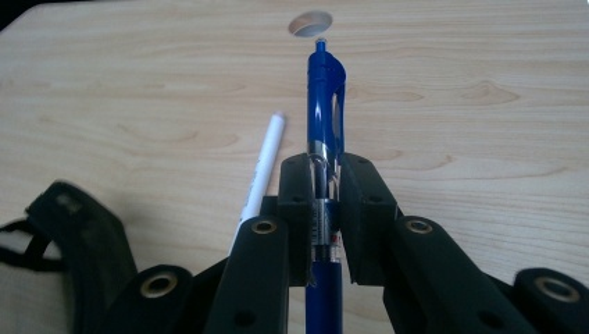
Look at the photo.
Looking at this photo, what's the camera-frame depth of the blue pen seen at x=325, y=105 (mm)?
111 millimeters
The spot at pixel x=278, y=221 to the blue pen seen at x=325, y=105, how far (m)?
0.053 meters
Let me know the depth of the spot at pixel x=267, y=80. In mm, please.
296 millimeters
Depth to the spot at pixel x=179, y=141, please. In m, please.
0.275 meters
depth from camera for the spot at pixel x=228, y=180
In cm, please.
23.9 centimeters
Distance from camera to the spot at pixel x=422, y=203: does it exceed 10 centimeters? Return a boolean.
True
